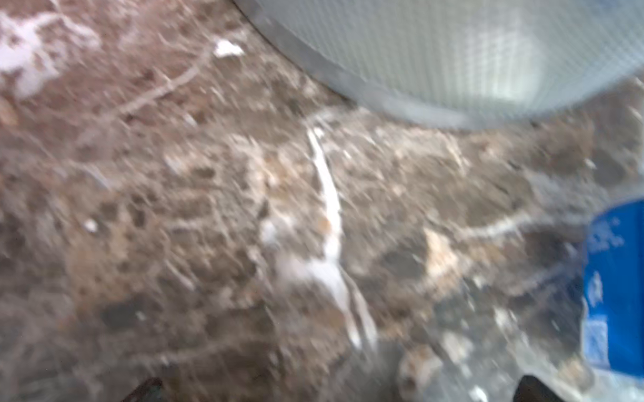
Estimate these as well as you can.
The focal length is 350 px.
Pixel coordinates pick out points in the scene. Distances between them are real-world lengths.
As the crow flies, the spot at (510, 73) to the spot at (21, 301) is 148 millimeters.
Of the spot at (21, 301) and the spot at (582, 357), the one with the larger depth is the spot at (582, 357).
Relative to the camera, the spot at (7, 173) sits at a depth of 110 millimeters.
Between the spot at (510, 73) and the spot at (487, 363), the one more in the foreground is the spot at (510, 73).
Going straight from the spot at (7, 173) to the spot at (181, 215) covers 51 millimeters.
